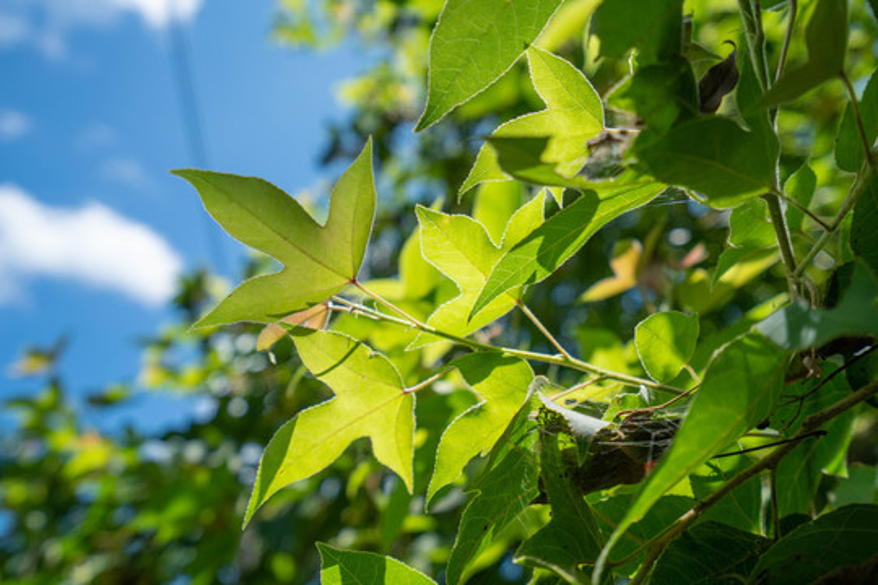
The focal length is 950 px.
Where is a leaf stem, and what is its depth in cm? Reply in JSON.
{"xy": [498, 348], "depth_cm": 47.6}
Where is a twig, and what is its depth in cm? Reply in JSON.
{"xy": [857, 119], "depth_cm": 37.1}
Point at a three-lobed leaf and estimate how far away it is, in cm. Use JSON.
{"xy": [290, 239], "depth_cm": 47.0}
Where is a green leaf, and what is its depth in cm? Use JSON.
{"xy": [714, 416], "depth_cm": 35.0}
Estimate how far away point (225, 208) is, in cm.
45.4
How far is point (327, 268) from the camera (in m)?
0.49
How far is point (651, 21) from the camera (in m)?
0.37
